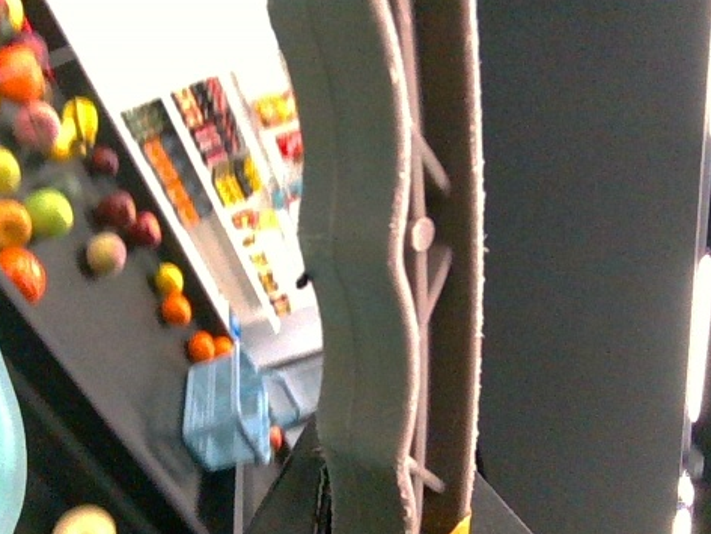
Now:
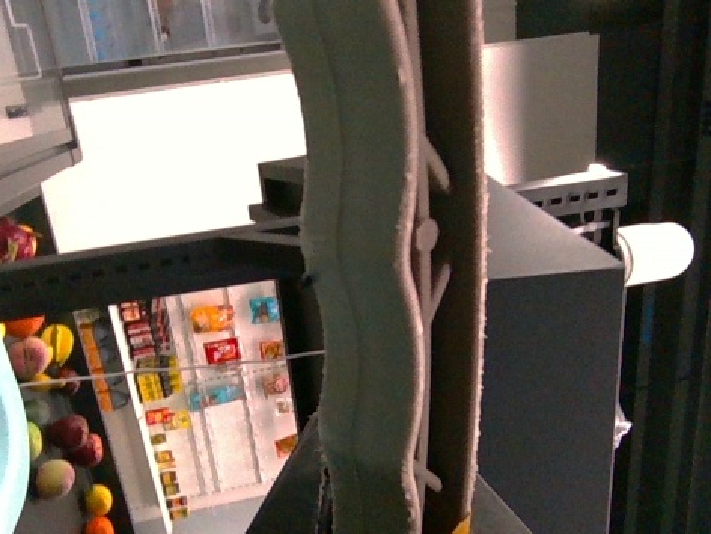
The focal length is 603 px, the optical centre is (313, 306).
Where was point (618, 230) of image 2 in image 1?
out of view
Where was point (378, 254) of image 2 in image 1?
moved
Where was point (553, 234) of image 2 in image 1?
out of view
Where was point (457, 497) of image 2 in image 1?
on the gripper
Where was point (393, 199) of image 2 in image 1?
moved
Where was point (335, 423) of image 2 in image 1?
on the gripper
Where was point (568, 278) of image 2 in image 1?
out of view
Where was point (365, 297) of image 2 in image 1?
moved
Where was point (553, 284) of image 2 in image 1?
out of view
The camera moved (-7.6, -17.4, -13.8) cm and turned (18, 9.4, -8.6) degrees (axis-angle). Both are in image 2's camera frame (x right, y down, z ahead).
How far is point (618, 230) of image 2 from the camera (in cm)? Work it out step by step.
In image 1: out of view, so can't triangulate
Estimated depth ~ 80.0 cm
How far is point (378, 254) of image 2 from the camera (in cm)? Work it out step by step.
In image 1: it moved, so can't triangulate
Estimated depth ~ 6.2 cm
